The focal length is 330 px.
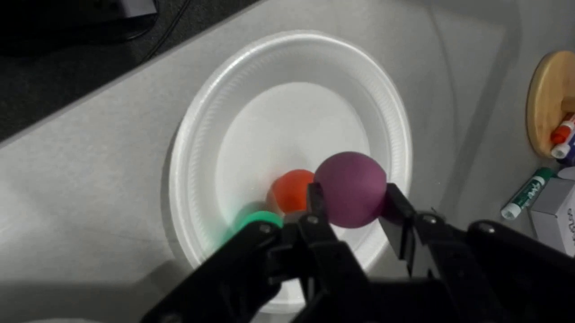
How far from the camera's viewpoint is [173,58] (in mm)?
225

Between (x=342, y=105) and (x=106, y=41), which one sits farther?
(x=106, y=41)

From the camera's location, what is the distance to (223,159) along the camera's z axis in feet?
0.798

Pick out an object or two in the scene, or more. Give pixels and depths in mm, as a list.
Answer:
- purple ball (350, 189): 162 mm
- plate (292, 114): 268 mm
- red ball (291, 191): 243 mm

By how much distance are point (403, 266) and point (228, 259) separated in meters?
0.315

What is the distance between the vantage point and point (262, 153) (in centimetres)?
26.1

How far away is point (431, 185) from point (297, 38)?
0.785ft

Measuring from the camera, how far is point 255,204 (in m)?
0.264

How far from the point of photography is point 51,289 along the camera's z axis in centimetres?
21.0

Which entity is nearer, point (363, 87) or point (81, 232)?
point (81, 232)

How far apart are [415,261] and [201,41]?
195 millimetres

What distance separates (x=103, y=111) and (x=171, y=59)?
0.183 ft

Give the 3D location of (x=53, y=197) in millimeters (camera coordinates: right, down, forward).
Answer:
(-145, 22, 204)

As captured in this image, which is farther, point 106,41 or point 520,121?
point 106,41

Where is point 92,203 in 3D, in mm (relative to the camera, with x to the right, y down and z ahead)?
(-128, 27, 214)

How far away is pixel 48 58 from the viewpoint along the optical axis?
2.735 ft

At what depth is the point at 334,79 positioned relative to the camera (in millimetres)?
273

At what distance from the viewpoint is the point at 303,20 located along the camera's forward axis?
26.7 centimetres
